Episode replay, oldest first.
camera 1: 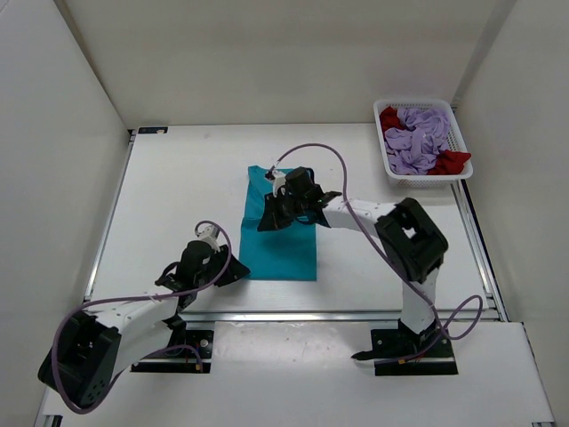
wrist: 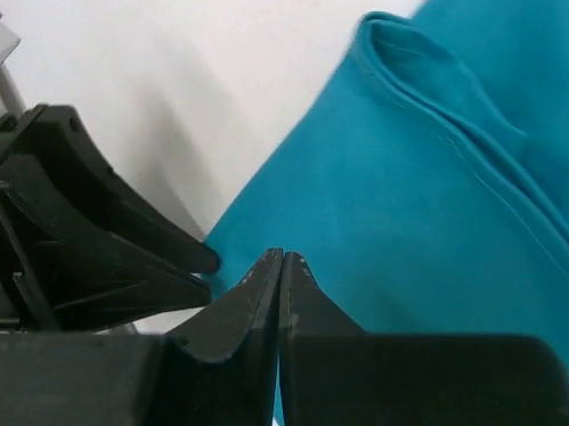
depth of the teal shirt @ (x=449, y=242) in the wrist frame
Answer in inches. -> 7.6 inches.
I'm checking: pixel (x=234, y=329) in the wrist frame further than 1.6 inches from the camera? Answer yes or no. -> Yes.
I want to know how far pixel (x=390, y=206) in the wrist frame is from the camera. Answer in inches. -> 8.2 inches.
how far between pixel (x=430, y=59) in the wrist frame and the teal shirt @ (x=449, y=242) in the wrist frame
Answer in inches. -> 3.2 inches.
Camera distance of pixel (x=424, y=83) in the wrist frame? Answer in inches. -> 7.7 inches.
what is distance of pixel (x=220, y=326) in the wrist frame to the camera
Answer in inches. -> 3.3 inches.
